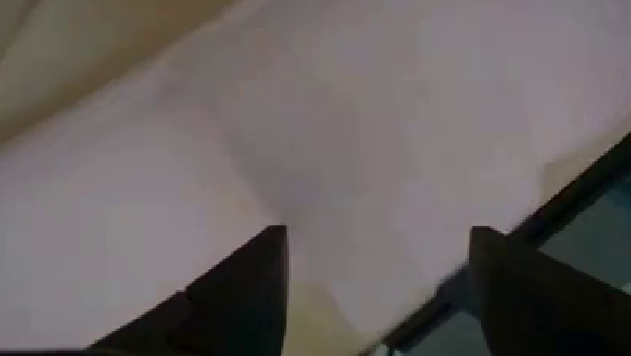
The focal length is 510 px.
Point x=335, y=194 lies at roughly 190 millimetres from the camera.
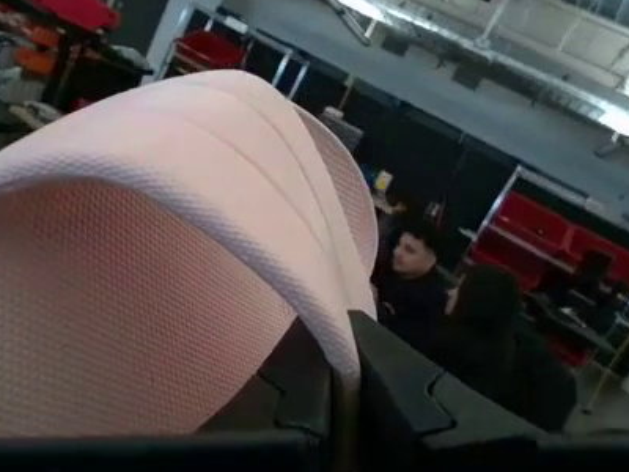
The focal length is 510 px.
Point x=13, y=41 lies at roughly 2300 millimetres from the camera.
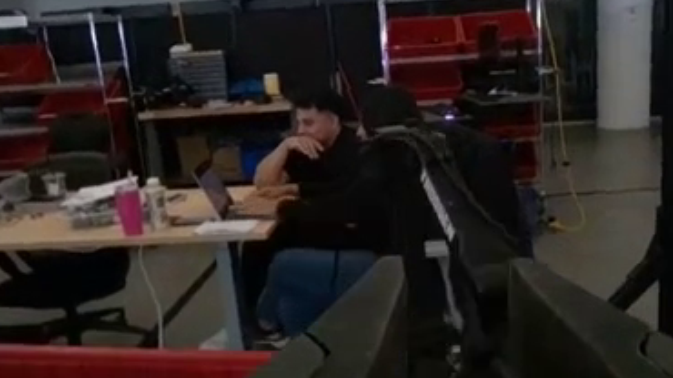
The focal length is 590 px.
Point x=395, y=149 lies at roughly 700 millimetres from the camera.
